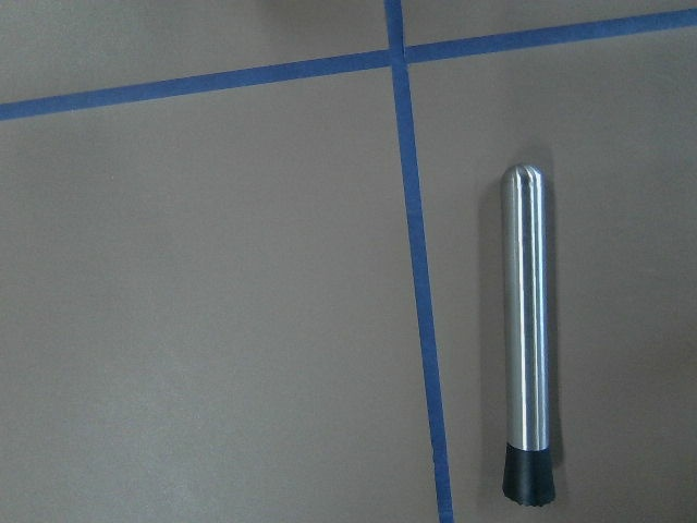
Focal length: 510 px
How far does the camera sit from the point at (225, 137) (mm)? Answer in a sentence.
From the look of it, the point at (225, 137) is 314 mm from the camera.
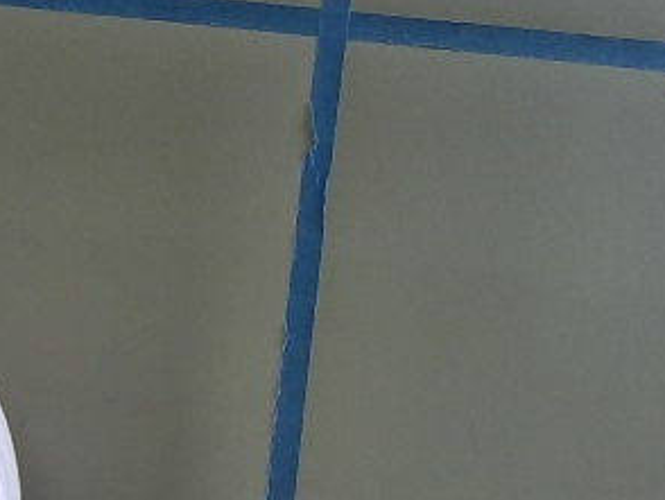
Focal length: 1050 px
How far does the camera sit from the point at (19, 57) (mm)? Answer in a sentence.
From the look of it, the point at (19, 57) is 361 mm from the camera.
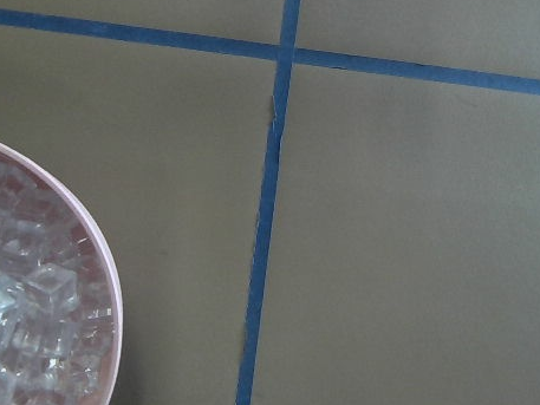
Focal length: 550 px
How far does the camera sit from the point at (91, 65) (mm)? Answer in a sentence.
From the look of it, the point at (91, 65) is 352 mm from the camera.
